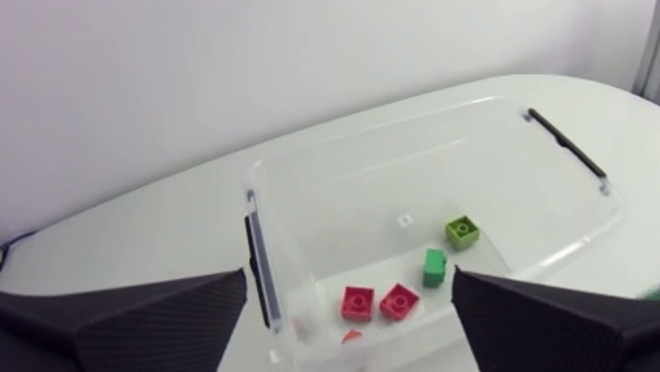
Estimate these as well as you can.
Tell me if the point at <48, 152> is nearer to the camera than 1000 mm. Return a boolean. true
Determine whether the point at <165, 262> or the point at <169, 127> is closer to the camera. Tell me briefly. Should be the point at <165, 262>.
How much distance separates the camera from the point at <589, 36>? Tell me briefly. Maybe 657 mm.
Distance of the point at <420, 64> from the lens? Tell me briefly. Close to 618 mm.
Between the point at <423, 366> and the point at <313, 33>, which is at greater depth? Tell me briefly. That's the point at <313, 33>.
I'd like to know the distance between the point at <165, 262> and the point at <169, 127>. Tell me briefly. Around 231 mm.
